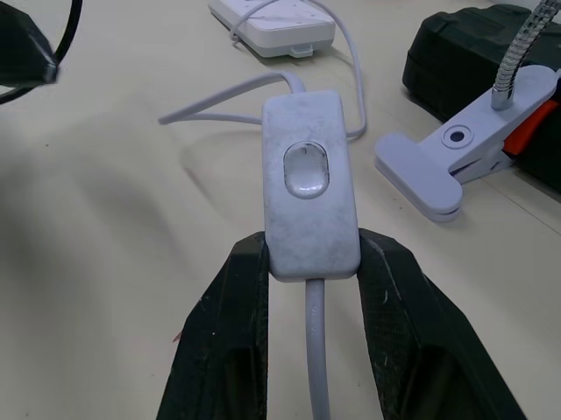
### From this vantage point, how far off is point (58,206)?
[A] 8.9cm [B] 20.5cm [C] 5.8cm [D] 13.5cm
B

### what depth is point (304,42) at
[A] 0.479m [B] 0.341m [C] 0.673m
B

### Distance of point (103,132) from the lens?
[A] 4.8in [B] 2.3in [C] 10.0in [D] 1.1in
C

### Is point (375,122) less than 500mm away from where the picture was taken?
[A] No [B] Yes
B

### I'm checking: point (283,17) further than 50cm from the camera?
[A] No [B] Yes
A

